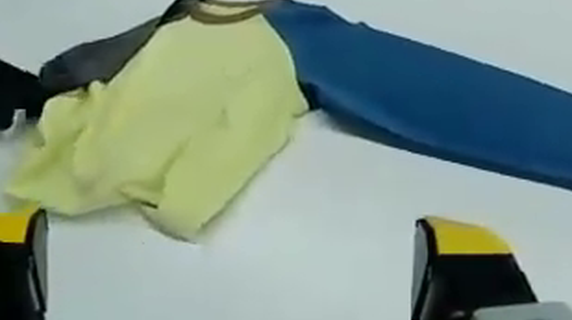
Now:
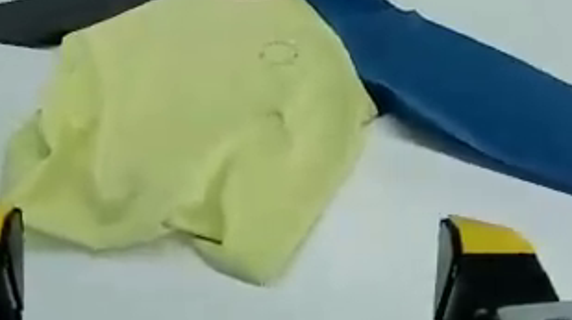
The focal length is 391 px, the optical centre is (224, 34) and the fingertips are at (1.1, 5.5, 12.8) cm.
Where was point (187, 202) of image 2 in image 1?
[143, 178]
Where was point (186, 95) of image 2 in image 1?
[157, 102]
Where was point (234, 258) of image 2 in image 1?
[167, 219]
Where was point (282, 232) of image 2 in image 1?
[208, 199]
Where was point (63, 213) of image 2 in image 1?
[51, 189]
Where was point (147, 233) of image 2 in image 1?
[108, 202]
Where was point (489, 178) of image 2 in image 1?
[408, 159]
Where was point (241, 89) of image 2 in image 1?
[200, 95]
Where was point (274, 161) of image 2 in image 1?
[213, 147]
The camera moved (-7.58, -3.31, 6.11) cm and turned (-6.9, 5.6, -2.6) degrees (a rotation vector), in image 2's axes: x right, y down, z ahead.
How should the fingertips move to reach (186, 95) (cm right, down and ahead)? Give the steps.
Same point in image 1: (157, 102)
Lens distortion: small
Without the rotation = (157, 102) rotated by (6.9, -5.6, 2.6) degrees = (116, 51)
Parallax in x = 116 − 186 = -70 px
Pixels from centre = 116 − 224 = -108 px
Depth = (focal length × move right − pixels from centre × move ahead) ÷ parallax = (391 × (-7.58) − (-108) × 6.11) ÷ (-70) = (-2963.78 − (-659.88)) ÷ (-70) = -2303.9 ÷ (-70) = 32.9 cm
Right of the camera = (x − centre x) × depth ÷ focal length = (186 − 224) × 32.9 ÷ 391 = -3.2 cm
Down from the camera = (y − centre y) × depth ÷ focal length = (95 − 34) × 32.9 ÷ 391 = 5.1 cm
From the fingertips = (right, down, depth) − fingertips = (-3.2, 5.1, 32.9) − (1.1, 5.5, 12.8) = (-4.3, -0.4, 20.1) cm
Between the fingers? no
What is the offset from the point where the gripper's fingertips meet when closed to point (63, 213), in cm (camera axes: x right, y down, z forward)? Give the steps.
Same point in image 1: (51, 189)
Lens distortion: large, but it mostly cancels out here
Without the rotation = (51, 189) rotated by (6.9, -5.6, 2.6) degrees = (5, 134)
Parallax in y = 134 − 213 = -79 px
Pixels from centre = 134 − 34 = 100 px
Depth = (focal length × move down − pixels from centre × move ahead) ÷ parallax = (391 × (-3.31) − 100 × 6.11) ÷ (-79) = (-1294.21 − 611) ÷ (-79) = -1905.21 ÷ (-79) = 24.1 cm
Right of the camera ≈ -11.5 cm
Down from the camera ≈ 12.8 cm
From the fingertips = (right, down, depth) − fingertips = (-11.5, 12.8, 24.1) − (1.1, 5.5, 12.8) = (-12.6, 7.3, 11.3) cm
Between the fingers? no
